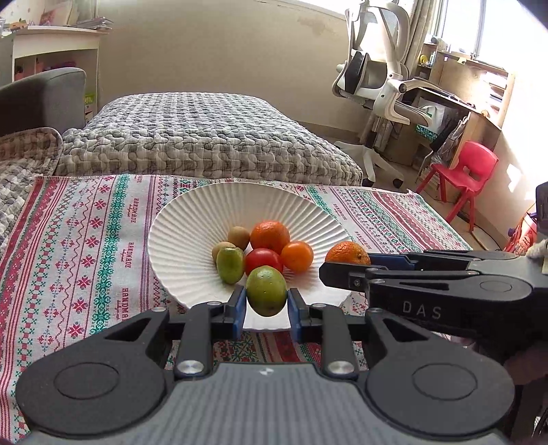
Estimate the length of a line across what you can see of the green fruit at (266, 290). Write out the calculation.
Physical size: about 3.2 cm
Endpoints: (264, 266), (269, 316)
Size in the image = sqrt((269 - 264)^2 + (316 - 266)^2) = 50 px
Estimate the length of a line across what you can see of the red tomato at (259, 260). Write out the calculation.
Physical size: about 3.5 cm
Endpoints: (244, 262), (281, 259)
Size in the image = sqrt((281 - 244)^2 + (262 - 259)^2) = 37 px
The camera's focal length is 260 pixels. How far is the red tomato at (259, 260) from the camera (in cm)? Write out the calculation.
Distance from the camera = focal length * physical size / size in the image = 260 * 3.5 / 37 = 24.6 cm
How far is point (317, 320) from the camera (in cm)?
10.1
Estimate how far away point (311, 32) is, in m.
1.46
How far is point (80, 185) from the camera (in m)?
0.29
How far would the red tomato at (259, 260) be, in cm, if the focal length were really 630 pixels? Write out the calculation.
Distance from the camera = focal length * physical size / size in the image = 630 * 3.5 / 37 = 59.6 cm
